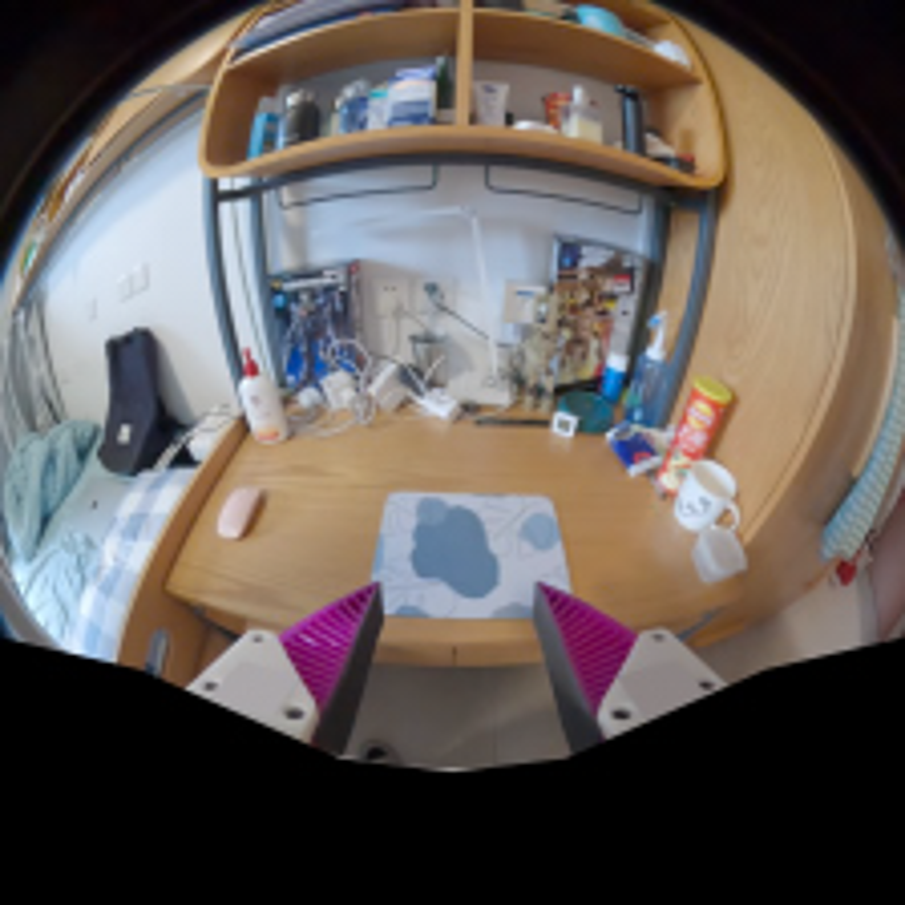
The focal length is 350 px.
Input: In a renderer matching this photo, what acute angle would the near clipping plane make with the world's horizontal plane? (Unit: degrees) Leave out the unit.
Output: 50
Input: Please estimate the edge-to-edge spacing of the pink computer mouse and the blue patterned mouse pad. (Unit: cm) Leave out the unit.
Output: 22
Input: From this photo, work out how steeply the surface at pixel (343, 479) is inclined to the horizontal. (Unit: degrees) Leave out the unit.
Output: 0
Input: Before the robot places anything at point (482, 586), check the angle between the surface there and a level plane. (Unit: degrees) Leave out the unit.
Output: 1
